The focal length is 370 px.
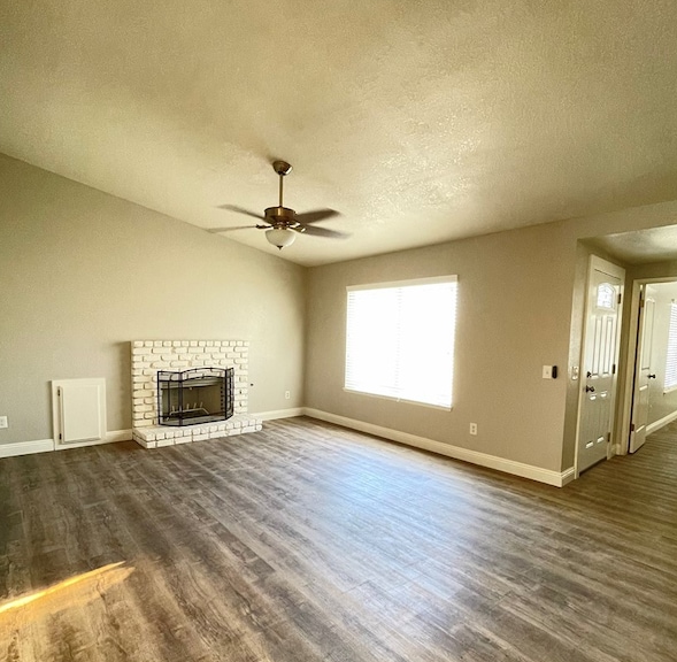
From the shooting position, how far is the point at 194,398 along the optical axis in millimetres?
5384

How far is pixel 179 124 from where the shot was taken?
294cm

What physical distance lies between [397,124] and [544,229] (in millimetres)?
2059

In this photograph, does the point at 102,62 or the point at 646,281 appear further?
the point at 646,281

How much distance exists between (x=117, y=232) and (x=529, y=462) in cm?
540

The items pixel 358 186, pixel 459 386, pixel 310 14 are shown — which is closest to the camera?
pixel 310 14

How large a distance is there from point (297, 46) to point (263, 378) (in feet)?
15.4

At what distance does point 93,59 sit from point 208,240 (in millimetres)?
3010

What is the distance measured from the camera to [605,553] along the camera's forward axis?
2.51 metres

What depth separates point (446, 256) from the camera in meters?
4.54

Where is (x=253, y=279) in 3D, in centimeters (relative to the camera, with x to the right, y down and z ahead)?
(-133, -80, 582)

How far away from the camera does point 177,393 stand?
17.0ft

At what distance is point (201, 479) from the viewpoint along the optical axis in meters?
3.55

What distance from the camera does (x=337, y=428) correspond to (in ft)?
18.5

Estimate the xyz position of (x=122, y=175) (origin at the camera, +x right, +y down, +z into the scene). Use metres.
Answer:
(-2.36, -1.70, 4.05)

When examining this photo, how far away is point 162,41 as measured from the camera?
2174 mm

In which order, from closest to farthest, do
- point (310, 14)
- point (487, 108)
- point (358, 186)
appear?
point (310, 14) < point (487, 108) < point (358, 186)

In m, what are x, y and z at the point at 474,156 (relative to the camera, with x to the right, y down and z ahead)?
(0.99, -1.27, 2.75)

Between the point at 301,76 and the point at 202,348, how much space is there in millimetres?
3881

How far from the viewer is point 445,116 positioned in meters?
2.38

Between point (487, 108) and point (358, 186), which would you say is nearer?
point (487, 108)

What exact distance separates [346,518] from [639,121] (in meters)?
3.19

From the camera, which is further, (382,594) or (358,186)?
(358,186)
